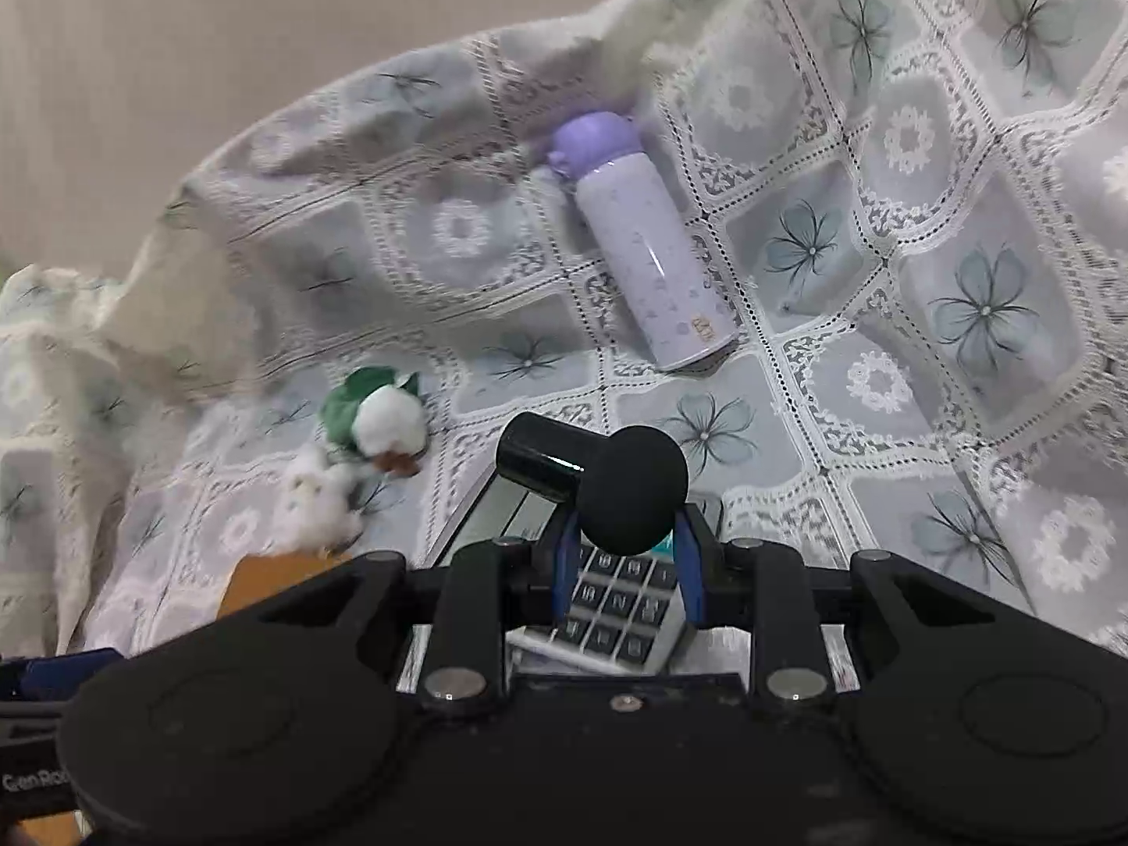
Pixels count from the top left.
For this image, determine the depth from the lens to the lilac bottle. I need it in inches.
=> 14.9 inches.
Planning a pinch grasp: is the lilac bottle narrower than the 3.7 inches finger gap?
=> Yep.
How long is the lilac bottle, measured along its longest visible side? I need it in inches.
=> 7.3 inches.
